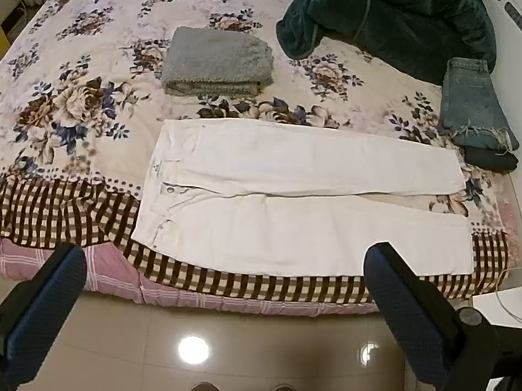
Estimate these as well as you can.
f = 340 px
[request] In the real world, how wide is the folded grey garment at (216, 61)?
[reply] Somewhere near 313 millimetres.
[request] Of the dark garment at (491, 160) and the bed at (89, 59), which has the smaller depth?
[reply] Going with the dark garment.
